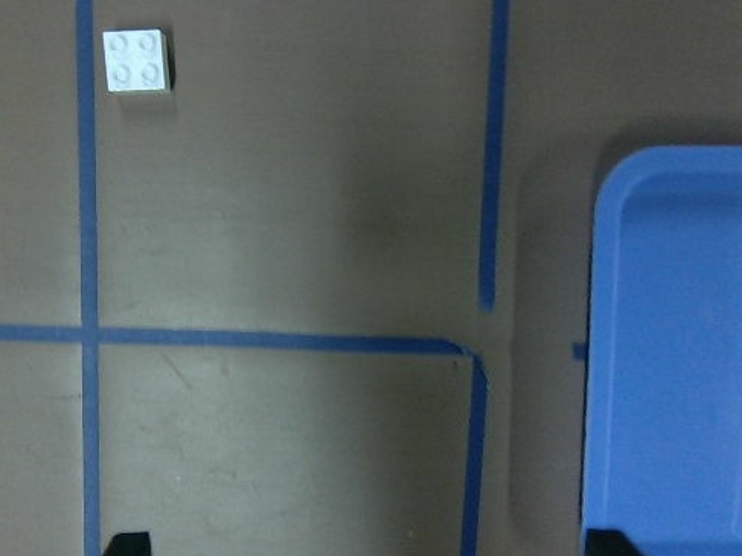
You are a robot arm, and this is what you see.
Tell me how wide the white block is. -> ~3.5 centimeters
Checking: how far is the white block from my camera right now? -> ~39.3 centimeters
